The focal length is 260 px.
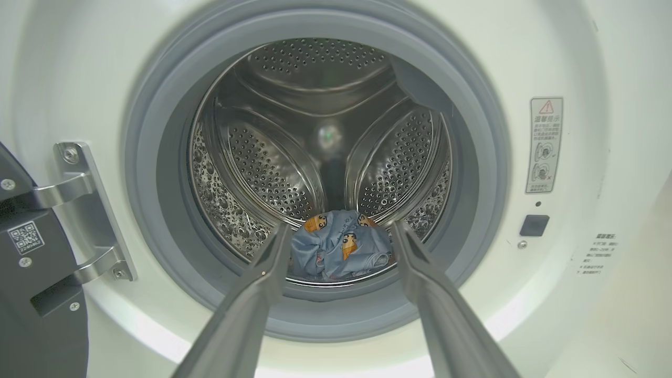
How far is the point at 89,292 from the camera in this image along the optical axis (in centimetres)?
24.1

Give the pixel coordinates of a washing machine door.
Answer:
(37, 315)

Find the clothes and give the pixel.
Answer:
(341, 247)

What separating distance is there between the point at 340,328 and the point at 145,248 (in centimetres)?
21.5

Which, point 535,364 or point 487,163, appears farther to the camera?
point 535,364

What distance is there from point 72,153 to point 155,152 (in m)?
0.064

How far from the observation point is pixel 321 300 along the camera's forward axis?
0.298 meters

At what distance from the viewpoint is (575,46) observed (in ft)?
0.504

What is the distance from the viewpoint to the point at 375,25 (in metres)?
0.167

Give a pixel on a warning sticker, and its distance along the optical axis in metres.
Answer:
(544, 144), 0.188 metres

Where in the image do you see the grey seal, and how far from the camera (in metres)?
(158, 173), 0.208 metres

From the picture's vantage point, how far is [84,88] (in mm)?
173

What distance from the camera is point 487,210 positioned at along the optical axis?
0.214m

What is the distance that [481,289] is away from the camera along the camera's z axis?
24.8 cm

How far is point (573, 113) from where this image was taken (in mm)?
175

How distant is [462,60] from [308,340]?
0.302 m

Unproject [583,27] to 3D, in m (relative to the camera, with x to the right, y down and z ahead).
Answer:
(0.150, -0.105, 0.147)

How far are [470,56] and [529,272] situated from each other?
19.2 centimetres

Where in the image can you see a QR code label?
[26,237]

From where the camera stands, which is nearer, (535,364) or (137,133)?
(137,133)

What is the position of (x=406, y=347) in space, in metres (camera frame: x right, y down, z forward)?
(0.078, 0.165, 0.287)
